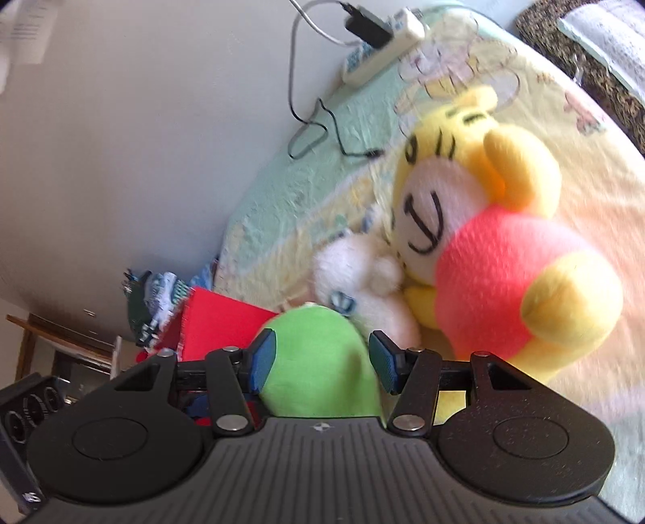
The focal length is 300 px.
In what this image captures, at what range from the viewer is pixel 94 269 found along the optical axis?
3.518 ft

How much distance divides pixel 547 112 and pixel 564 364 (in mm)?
193

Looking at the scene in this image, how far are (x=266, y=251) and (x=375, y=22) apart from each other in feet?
1.344

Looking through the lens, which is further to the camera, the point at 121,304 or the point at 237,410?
the point at 121,304

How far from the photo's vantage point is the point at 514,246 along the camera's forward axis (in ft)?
0.351

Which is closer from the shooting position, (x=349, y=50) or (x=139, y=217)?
(x=349, y=50)

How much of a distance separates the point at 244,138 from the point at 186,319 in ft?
1.535

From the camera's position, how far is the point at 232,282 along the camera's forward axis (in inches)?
23.68

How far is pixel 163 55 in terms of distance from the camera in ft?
1.356

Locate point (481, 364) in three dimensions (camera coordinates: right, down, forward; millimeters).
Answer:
(47, 31, 79)

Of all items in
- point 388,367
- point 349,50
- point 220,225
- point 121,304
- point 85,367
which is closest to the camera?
point 388,367

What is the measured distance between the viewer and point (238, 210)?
0.773m

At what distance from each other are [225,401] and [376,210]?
0.249 metres

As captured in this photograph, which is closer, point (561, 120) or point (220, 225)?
point (561, 120)

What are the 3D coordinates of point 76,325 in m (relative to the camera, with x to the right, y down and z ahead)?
(-2.054, 0.510, 1.807)

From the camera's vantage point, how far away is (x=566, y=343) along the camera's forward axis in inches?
2.77

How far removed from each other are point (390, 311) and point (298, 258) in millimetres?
239

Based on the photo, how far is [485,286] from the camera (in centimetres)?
11.6

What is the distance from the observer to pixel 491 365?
0.255 feet

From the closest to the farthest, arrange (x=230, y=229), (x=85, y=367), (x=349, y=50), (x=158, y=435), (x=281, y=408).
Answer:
(x=158, y=435)
(x=281, y=408)
(x=349, y=50)
(x=230, y=229)
(x=85, y=367)

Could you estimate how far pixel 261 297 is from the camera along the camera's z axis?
461 mm

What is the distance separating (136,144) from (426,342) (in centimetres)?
74.9

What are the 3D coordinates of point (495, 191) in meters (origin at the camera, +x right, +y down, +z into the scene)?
(0.079, -0.034, 0.121)
